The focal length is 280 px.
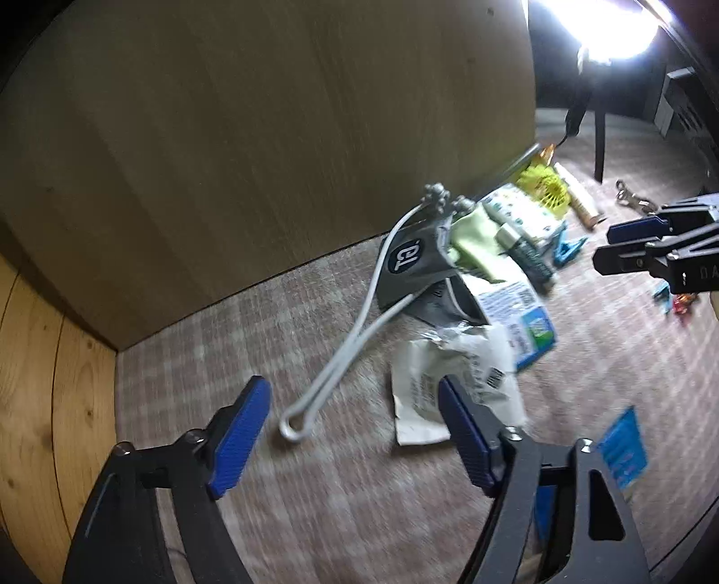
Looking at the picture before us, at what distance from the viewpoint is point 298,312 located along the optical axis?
0.235 meters

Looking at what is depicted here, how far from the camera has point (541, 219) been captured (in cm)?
20.1

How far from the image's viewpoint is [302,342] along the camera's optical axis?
0.221m

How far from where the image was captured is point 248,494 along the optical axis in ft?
0.549

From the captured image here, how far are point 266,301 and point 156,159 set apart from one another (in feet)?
0.525

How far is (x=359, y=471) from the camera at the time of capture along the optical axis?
0.167 metres

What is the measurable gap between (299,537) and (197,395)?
153mm

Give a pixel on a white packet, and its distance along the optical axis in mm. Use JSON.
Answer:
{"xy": [427, 395], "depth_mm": 180}

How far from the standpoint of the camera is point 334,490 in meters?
0.162

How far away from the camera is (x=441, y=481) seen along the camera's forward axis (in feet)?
0.500

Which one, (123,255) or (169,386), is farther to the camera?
(169,386)

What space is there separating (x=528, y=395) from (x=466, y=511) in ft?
0.308

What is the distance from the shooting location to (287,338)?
225 mm

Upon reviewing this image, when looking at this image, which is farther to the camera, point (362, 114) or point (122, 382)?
point (122, 382)

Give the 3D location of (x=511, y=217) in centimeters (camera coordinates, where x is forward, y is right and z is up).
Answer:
(20.7, 13.9, 7.7)

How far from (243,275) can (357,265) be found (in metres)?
0.109

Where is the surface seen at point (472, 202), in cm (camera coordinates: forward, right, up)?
(22.8, 11.0, 9.5)

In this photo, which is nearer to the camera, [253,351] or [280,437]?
[280,437]
